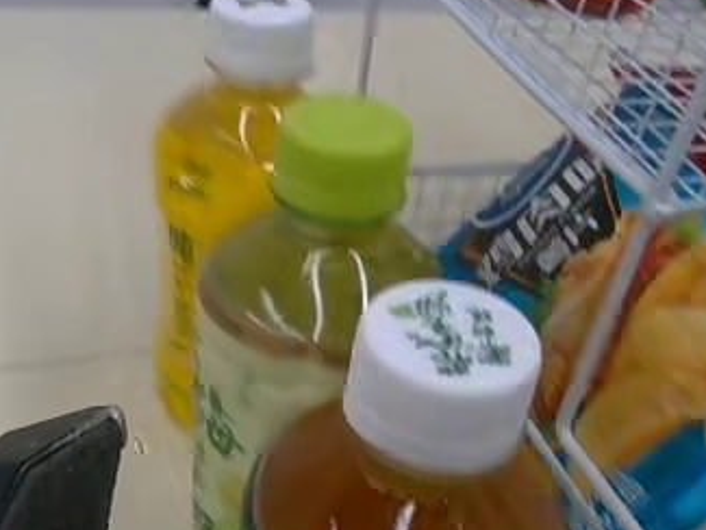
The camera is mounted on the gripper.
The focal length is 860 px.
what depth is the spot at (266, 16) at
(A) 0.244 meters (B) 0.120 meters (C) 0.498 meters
(A)
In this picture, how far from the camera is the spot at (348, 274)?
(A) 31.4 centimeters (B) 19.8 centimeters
(B)
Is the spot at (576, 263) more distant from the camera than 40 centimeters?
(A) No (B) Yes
(A)
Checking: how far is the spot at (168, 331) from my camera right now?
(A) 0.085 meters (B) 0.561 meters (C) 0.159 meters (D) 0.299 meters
(D)
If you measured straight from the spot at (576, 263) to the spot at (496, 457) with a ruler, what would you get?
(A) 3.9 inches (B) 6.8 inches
(B)
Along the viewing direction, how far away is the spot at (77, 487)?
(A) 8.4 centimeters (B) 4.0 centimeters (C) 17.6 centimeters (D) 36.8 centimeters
(A)
